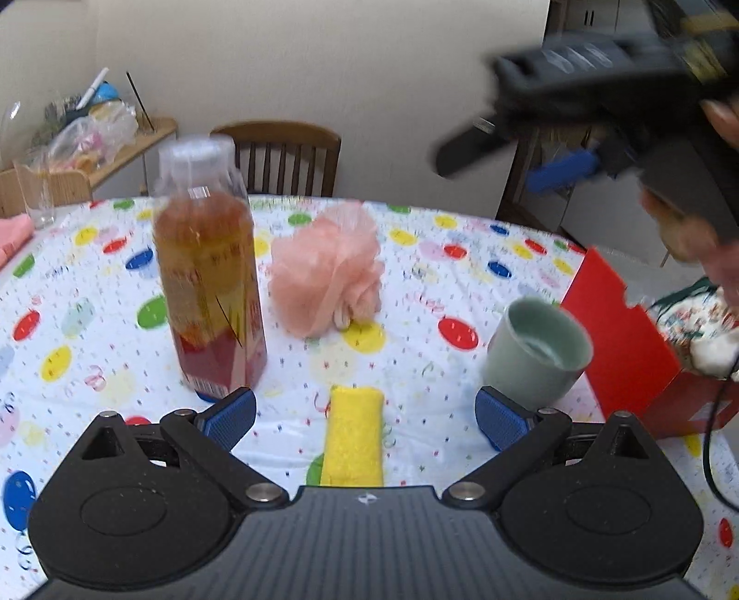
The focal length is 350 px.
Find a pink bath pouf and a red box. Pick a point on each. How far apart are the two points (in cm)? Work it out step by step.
Pink bath pouf: at (328, 272), depth ≈ 28.2 cm
Red box: at (618, 341), depth ≈ 28.6 cm
Difference across the image ≈ 29.8 cm
Depth difference = 28.6 − 28.2 = 0.4 cm
Straight-line distance = √(difference across the image² + depth difference²) = √(29.8² + 0.4²) = 29.8 cm
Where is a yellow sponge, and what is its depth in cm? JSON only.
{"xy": [354, 435], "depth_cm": 23.1}
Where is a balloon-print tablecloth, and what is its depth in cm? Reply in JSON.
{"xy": [69, 323], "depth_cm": 27.4}
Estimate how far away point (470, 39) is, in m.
0.917
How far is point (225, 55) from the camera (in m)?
0.838
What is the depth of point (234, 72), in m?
0.884
